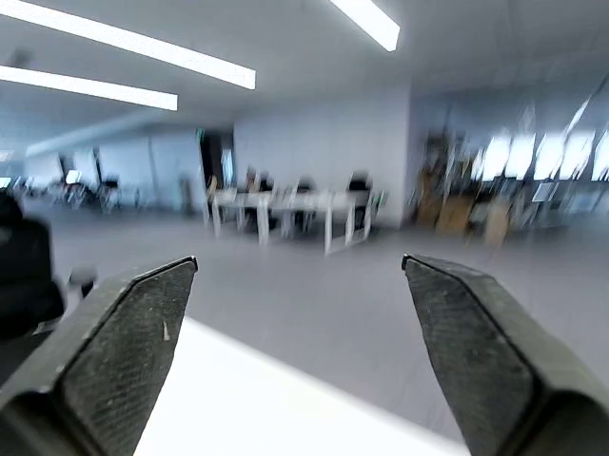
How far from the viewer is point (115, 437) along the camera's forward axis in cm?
6.0

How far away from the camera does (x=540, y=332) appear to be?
0.183ft

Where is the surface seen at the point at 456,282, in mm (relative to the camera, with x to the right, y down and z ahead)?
(37, 9, 70)

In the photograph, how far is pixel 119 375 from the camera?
0.062 meters

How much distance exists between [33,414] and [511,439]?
86mm

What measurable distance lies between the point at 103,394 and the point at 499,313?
0.083m

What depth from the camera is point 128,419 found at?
0.209 ft

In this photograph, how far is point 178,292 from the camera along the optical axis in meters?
0.087

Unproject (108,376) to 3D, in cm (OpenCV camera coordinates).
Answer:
(-4.0, 2.7, 6.0)

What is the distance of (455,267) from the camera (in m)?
0.075

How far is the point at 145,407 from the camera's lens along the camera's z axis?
2.73 inches

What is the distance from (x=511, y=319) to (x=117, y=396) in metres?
0.083

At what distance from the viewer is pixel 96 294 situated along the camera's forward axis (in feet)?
0.220

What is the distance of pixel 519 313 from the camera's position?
0.197 feet

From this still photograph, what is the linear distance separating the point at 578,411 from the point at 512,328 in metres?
0.016

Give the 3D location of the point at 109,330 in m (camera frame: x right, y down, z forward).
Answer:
(-0.040, 0.017, 0.060)
